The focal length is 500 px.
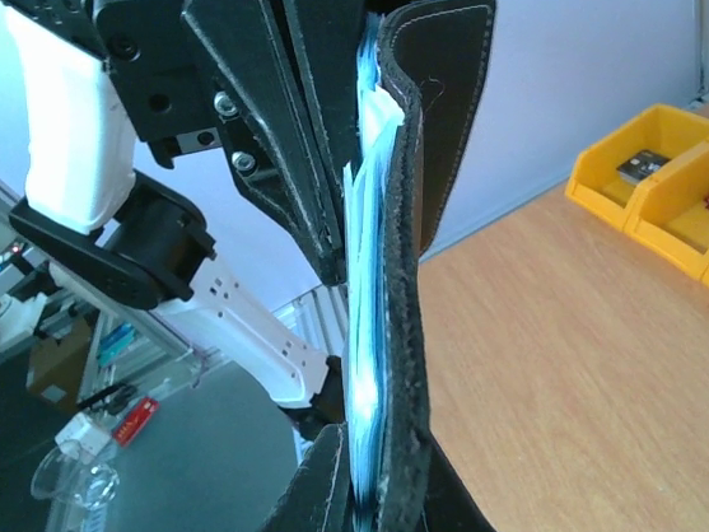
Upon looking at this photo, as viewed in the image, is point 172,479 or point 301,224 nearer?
point 301,224

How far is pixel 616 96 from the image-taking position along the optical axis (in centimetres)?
81.2

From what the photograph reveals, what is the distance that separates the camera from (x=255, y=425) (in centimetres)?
75.9

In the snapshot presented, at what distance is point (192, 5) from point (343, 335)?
2.292 feet

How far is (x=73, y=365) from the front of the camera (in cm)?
223.7

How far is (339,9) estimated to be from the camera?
130 millimetres

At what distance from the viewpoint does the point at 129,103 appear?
0.16 meters

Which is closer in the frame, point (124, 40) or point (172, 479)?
point (124, 40)

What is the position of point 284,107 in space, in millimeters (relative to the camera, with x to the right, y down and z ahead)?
(-17, -38, 120)

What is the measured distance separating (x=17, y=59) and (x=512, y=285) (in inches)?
27.08

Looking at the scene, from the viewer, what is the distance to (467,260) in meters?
0.79

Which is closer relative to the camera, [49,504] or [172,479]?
[172,479]

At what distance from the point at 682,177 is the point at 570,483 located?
406mm

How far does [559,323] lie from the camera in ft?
2.09

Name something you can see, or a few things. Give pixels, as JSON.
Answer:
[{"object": "black cover", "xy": [414, 354]}]

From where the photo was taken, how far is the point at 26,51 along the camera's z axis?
0.27m

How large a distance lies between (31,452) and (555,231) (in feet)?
8.70

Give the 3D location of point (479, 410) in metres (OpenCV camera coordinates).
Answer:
(0.154, 0.178, 0.609)
